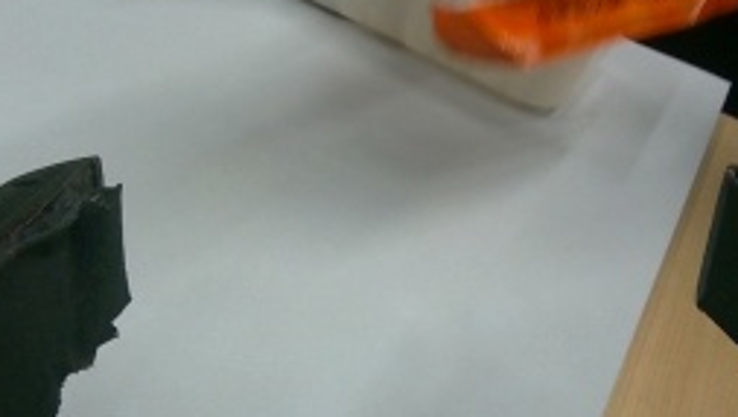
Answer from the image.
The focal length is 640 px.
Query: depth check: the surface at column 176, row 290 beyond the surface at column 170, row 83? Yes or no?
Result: No
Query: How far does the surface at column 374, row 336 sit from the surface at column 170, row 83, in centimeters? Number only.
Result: 17.6
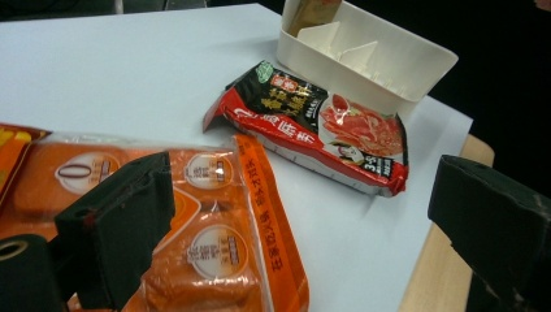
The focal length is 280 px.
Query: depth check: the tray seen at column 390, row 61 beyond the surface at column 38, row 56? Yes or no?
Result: Yes
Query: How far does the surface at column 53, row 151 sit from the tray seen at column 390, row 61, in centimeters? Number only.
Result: 45.3
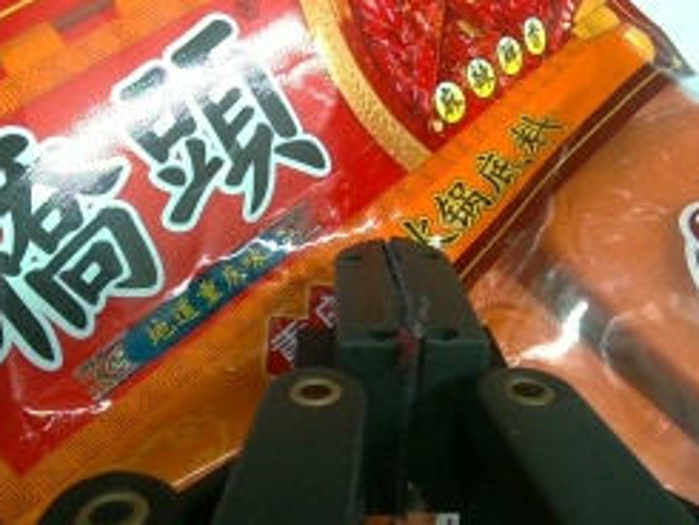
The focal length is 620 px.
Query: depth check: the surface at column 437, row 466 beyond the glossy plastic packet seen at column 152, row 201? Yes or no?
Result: No
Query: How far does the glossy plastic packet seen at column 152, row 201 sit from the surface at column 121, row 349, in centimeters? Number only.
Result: 2.4
